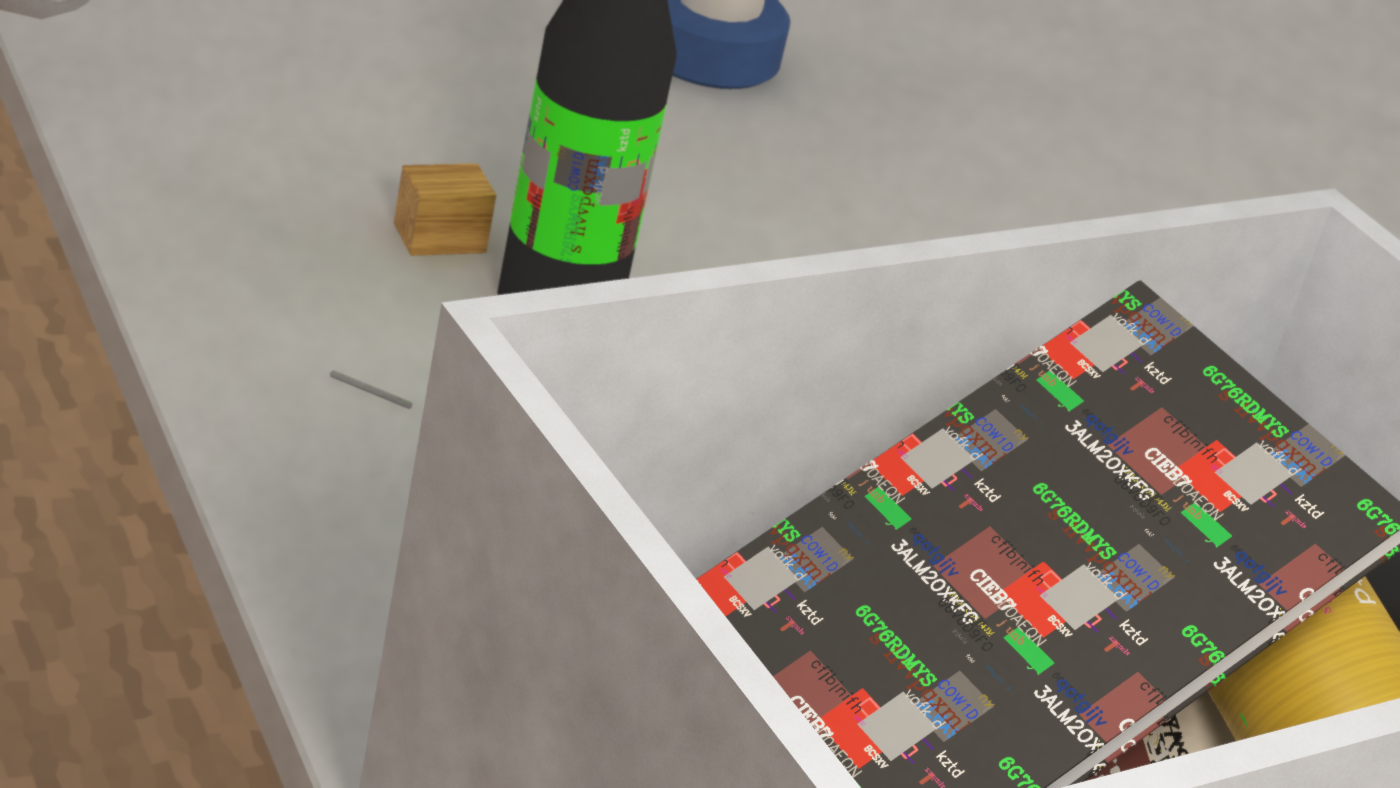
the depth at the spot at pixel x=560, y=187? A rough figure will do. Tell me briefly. 4 feet, roughly.
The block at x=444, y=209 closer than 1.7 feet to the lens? no
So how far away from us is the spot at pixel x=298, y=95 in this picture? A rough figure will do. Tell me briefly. 5 feet from the camera.
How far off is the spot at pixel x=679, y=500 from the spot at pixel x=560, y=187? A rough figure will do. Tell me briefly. They're about 1 foot apart.
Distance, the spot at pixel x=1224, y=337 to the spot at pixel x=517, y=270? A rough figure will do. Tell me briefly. Roughly 1 foot in a straight line.
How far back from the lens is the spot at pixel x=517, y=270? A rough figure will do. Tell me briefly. Approximately 4 feet.
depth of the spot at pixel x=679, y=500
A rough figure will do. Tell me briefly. Roughly 3 feet from the viewpoint.
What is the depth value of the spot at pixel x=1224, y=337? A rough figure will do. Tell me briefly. Looks like 3 feet.
